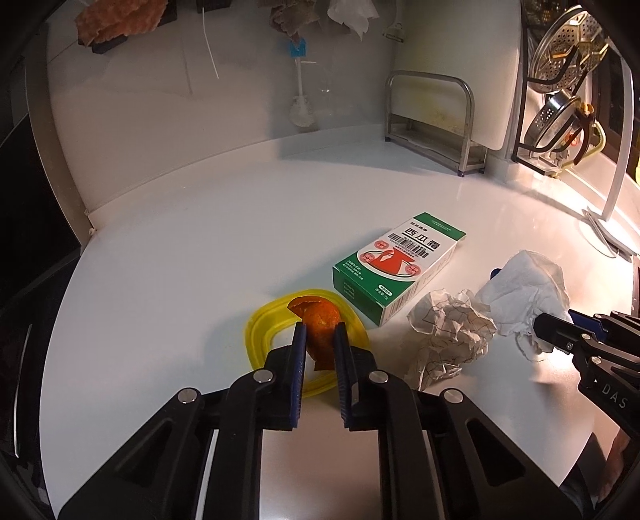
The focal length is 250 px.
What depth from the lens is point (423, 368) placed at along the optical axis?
11.3 centimetres

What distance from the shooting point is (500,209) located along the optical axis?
27.3 cm

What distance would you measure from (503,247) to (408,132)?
37.1cm

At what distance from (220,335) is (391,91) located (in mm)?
531

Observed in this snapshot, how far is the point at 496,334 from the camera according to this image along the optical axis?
0.488 feet

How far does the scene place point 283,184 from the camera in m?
0.35

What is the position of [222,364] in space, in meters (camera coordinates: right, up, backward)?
(-0.068, -0.068, -0.153)

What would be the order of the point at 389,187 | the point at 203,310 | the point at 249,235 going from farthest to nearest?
the point at 389,187 → the point at 249,235 → the point at 203,310

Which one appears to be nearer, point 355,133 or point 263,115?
point 263,115

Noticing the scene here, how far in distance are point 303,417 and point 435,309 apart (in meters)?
0.10

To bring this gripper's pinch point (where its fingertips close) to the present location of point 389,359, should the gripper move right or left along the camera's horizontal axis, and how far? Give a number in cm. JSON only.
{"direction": "right", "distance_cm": 4.6}

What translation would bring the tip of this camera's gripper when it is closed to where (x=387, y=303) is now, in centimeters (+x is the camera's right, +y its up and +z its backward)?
(4.2, 1.2, -1.9)

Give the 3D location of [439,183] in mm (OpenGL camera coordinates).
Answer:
(181, 129, -327)

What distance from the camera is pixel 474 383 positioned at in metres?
0.13

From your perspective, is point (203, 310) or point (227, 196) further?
point (227, 196)

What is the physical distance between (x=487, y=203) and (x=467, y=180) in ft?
0.25

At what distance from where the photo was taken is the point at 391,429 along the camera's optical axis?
0.170 ft

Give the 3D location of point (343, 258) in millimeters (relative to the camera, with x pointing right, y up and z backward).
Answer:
(21, 9, -222)

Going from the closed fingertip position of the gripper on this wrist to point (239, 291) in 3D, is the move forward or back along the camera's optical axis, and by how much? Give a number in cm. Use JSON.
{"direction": "forward", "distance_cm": 7.1}

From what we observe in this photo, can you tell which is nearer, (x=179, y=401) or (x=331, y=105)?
(x=179, y=401)

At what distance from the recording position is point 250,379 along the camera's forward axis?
2.88 inches

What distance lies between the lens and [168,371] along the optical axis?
0.15 m

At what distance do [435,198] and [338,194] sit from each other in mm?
131

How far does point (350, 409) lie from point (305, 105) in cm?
46.7

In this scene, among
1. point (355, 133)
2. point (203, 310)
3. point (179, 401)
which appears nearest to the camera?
point (179, 401)

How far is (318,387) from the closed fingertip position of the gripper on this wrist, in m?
0.04

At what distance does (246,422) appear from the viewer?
0.05 m
